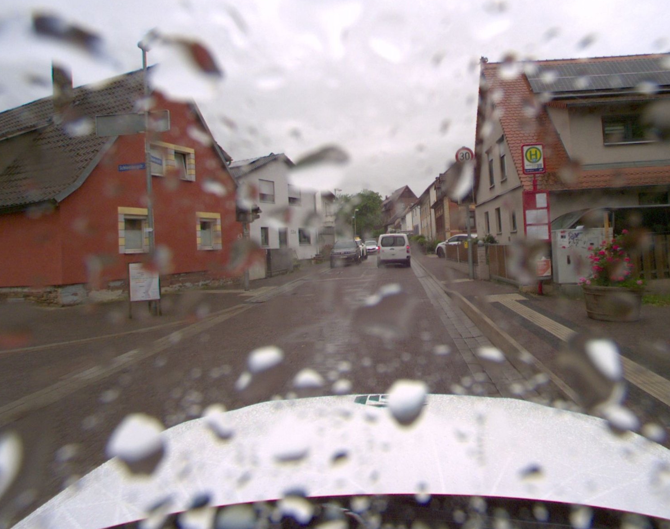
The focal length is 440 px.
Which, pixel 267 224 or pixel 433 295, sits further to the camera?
pixel 267 224

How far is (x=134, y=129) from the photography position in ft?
35.4

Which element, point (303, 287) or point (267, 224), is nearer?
point (303, 287)

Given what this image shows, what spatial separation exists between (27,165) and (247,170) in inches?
535

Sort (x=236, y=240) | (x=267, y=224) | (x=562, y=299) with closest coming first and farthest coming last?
1. (x=562, y=299)
2. (x=236, y=240)
3. (x=267, y=224)

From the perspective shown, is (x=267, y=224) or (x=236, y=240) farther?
(x=267, y=224)

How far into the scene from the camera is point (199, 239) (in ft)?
54.6

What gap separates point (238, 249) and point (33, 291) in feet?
22.9

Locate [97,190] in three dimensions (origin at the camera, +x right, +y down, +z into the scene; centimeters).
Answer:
(-674, -216, 1333)

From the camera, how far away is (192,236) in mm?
16397

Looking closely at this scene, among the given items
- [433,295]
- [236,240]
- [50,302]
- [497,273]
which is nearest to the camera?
[433,295]

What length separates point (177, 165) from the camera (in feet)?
52.8

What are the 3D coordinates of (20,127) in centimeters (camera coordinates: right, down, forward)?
(-1193, -528, 1795)

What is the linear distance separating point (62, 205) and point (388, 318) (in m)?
9.69

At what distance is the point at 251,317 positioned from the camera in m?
9.58

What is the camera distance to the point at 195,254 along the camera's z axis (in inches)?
649

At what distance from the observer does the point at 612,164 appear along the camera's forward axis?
12.4 meters

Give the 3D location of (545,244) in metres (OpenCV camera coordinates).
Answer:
(4.54, -0.42, 8.89)

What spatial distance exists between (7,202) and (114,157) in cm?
305

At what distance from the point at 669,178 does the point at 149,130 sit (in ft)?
47.2

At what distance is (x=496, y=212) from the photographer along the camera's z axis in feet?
55.7

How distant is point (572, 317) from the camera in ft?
19.4

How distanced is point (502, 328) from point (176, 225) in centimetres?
1271
